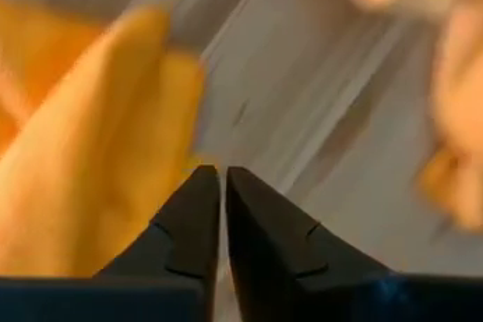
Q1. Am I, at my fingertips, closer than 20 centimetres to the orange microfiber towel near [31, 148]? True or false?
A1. true

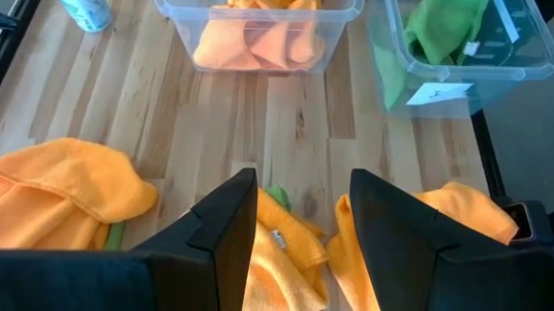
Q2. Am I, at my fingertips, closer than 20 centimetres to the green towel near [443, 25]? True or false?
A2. false

